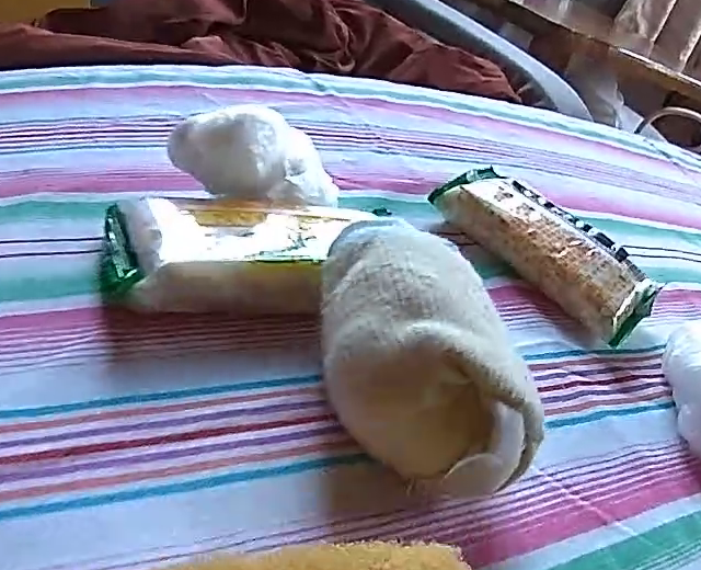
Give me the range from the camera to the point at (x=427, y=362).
15.2 cm
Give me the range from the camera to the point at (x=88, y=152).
27.0 cm
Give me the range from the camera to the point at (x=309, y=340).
20.7 cm
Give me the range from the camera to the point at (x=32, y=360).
16.9 cm
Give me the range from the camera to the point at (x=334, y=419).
18.3 cm
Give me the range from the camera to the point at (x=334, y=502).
15.9 cm
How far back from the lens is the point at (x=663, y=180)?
49.5 cm
